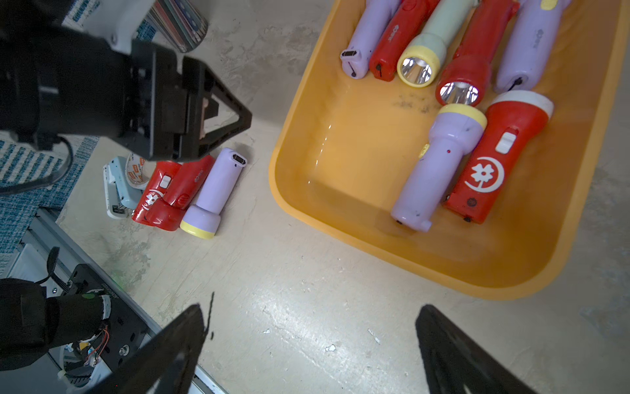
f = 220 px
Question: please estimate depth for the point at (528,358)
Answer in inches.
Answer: 7.8 inches

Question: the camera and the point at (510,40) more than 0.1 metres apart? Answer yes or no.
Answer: Yes

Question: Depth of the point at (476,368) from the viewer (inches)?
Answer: 2.5 inches

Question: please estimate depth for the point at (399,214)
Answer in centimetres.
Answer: 23.4 centimetres

